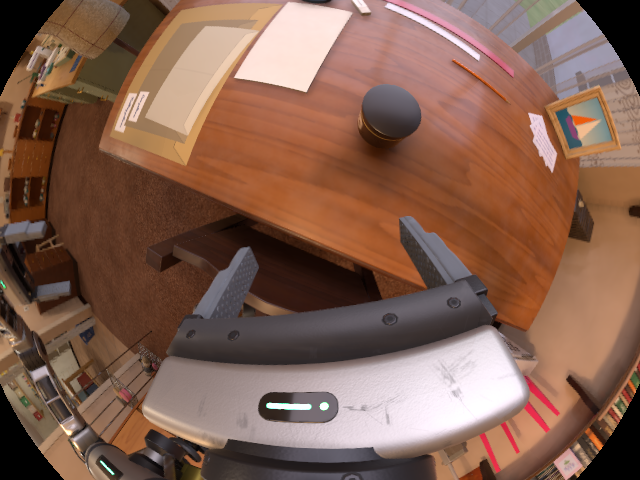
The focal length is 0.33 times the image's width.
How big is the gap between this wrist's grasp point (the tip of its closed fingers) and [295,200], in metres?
0.197

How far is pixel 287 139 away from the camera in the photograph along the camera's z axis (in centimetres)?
31.6

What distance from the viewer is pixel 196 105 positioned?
306 millimetres

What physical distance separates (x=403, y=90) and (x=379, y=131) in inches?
3.11

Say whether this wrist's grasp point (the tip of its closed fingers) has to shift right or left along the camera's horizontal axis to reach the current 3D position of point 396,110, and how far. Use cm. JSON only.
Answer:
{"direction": "right", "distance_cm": 9.9}

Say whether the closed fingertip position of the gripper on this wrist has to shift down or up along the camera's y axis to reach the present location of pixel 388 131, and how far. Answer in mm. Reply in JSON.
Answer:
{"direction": "up", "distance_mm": 143}

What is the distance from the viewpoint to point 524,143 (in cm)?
28.0

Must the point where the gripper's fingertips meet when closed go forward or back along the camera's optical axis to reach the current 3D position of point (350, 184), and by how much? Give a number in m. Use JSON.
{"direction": "forward", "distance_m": 0.172}

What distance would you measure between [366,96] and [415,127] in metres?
0.077

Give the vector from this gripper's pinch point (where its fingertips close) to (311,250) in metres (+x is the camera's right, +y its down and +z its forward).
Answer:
(-0.049, 0.054, 0.986)

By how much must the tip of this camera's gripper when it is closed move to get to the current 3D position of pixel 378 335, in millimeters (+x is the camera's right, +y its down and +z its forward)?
(13, 23, -101)

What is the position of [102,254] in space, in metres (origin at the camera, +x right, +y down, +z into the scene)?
(-2.098, 0.140, 1.259)

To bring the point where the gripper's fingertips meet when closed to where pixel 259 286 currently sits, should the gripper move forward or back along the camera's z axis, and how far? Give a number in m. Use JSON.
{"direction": "forward", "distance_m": 0.118}

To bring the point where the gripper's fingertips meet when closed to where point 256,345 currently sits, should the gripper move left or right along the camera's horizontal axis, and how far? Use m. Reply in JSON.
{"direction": "left", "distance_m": 0.023}

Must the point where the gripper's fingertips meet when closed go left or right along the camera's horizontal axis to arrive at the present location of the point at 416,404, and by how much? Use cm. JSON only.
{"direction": "right", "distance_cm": 1.7}

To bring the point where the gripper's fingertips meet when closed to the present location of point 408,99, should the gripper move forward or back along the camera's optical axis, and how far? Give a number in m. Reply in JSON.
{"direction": "forward", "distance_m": 0.075}

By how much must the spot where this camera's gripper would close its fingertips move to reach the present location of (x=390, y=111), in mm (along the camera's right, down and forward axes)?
(90, -173, 80)

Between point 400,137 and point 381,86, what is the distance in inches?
3.12

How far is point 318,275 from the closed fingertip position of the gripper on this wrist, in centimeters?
26.2

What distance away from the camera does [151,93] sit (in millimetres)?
300
